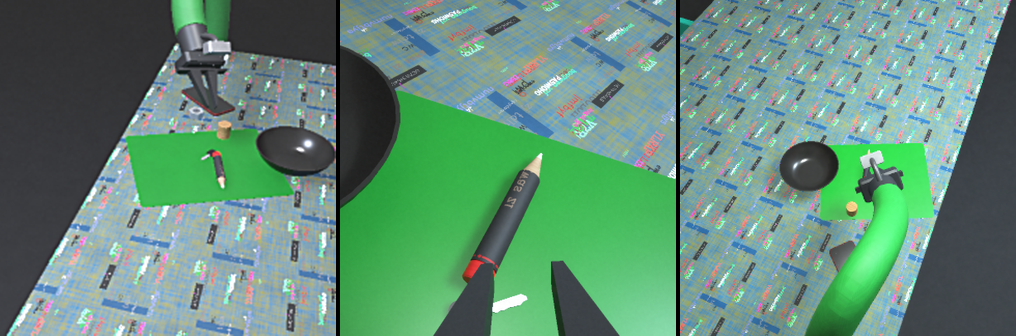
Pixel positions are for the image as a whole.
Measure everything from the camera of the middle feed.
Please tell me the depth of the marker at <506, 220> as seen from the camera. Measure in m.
0.224 metres

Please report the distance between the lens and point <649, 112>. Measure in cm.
33.9 centimetres

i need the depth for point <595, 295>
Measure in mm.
222 millimetres

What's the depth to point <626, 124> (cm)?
32.4 centimetres

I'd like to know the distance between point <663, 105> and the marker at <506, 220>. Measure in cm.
23.9 centimetres

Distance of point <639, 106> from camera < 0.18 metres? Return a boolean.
false

